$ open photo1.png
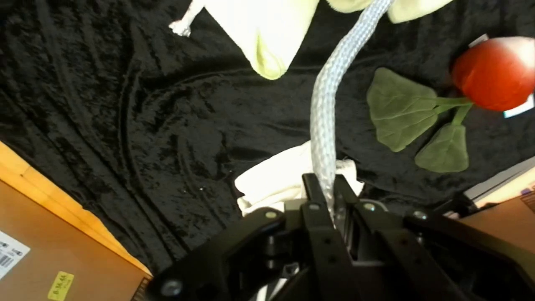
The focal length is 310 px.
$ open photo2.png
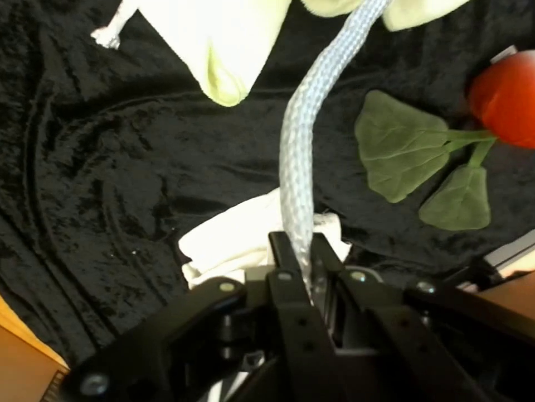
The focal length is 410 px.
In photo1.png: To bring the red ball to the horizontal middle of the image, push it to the left.
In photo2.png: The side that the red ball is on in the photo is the right.
